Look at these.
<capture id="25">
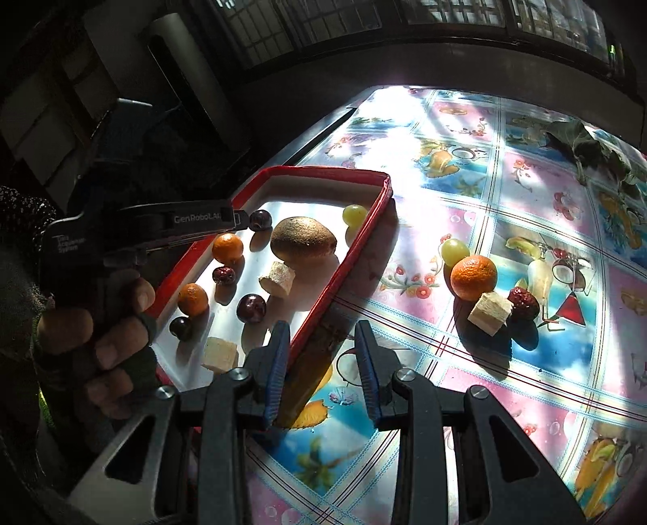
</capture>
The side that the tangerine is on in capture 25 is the right.
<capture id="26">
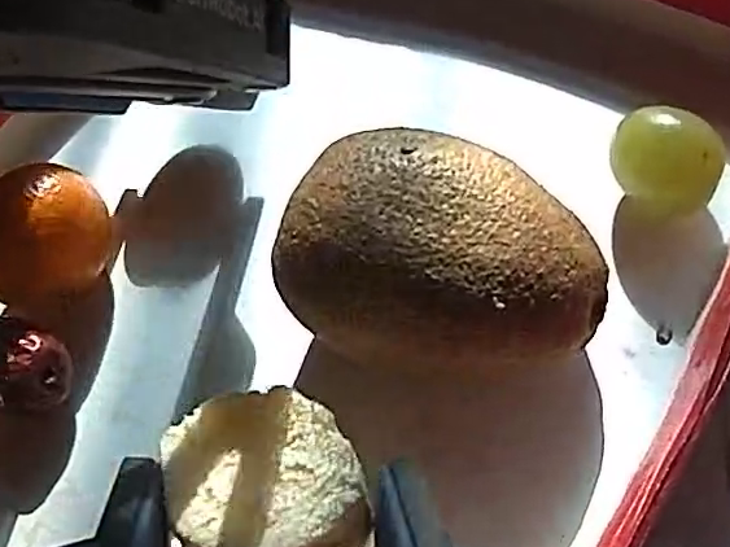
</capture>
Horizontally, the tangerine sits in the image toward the left.
